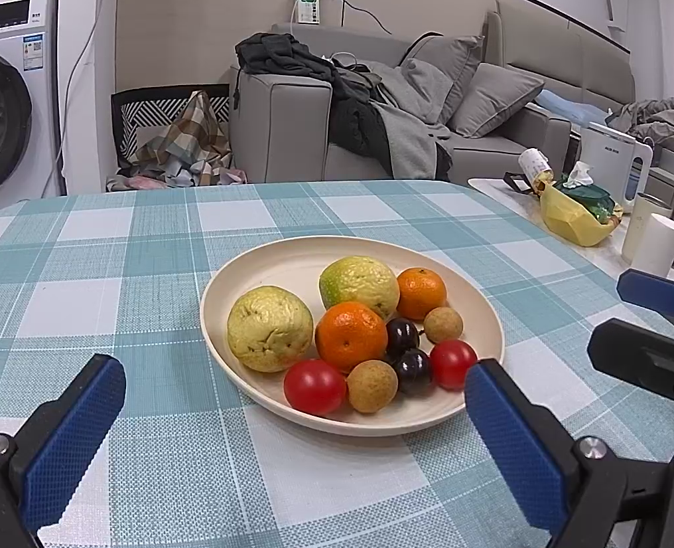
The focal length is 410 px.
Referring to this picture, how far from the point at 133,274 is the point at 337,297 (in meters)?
0.172

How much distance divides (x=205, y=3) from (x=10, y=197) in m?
1.097

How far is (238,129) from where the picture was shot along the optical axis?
1420 mm

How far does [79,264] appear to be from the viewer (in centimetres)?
30.0

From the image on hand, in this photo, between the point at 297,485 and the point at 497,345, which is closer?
the point at 297,485

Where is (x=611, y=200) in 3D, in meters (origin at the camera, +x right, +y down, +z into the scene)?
(0.625, -0.146, 0.760)

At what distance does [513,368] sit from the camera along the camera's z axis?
262 mm

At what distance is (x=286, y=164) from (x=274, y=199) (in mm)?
699

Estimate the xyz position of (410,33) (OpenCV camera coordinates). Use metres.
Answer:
(0.392, -1.171, 1.747)

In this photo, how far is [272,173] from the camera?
113.1 centimetres

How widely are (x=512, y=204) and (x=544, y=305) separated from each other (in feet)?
1.899

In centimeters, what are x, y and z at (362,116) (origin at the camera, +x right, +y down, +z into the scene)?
(8.2, -46.2, 114.5)

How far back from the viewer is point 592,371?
0.858 feet

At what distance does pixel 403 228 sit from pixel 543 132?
1.421 m

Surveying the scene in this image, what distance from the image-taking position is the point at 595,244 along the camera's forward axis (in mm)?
701

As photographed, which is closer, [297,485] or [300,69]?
[297,485]

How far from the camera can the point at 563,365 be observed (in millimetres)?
268

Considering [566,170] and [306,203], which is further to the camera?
[566,170]

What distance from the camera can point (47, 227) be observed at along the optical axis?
13.48 inches

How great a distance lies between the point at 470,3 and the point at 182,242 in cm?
217.6

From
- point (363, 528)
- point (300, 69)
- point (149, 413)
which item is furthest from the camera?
point (300, 69)

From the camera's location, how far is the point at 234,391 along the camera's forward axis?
0.220m

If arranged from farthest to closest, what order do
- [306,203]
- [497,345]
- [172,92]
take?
[172,92] → [306,203] → [497,345]
